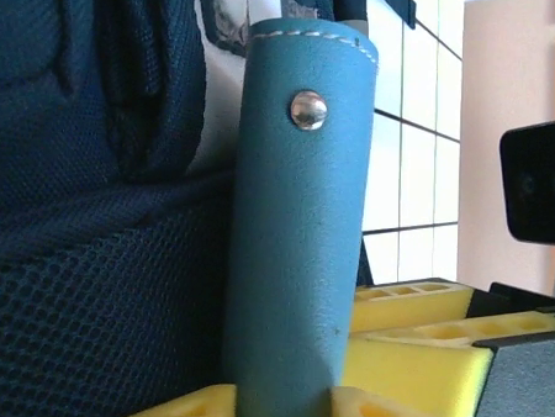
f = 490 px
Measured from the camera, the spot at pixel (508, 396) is 11.1 cm away.
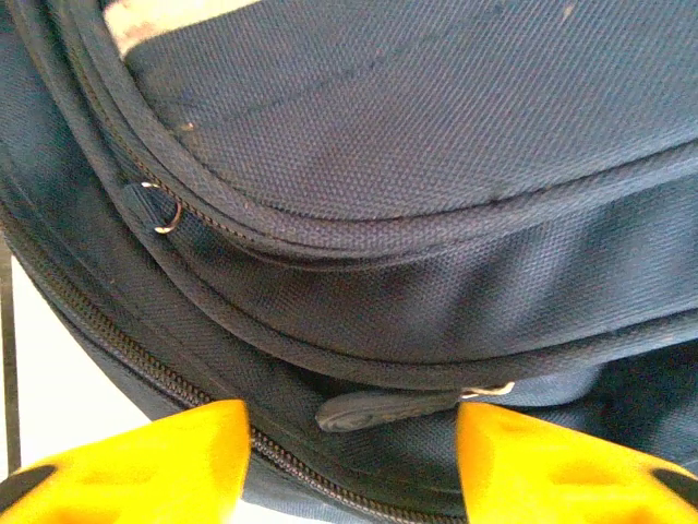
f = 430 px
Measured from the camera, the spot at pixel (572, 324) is 9.2 cm away.
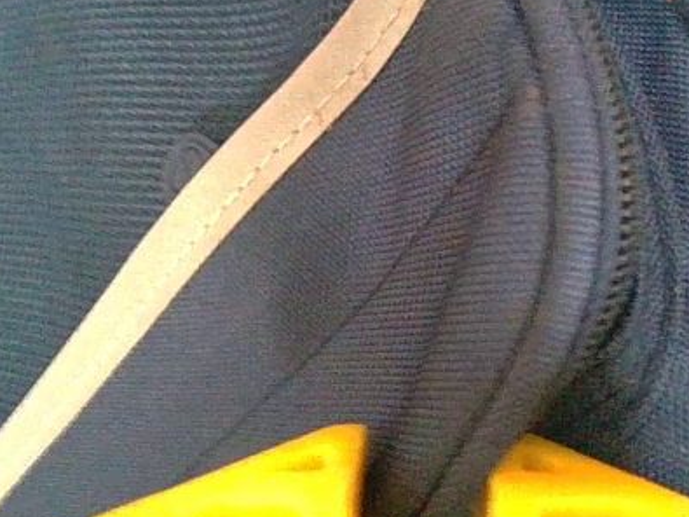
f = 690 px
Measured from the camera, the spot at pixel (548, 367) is 8.3 cm away.
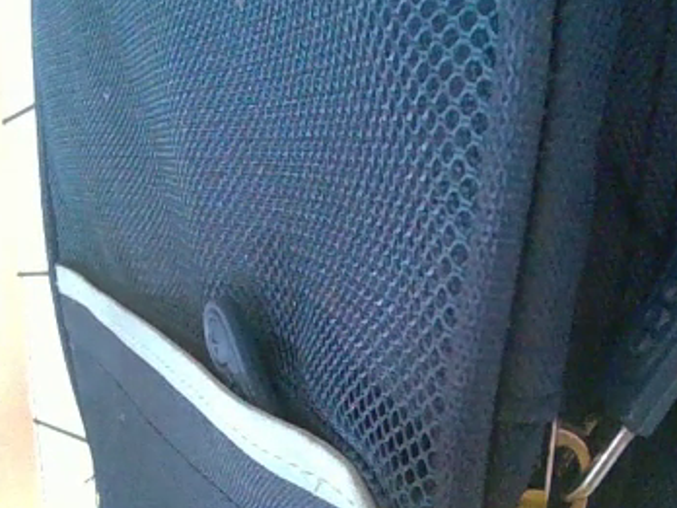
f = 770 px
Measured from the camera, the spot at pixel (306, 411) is 10.2 cm away.
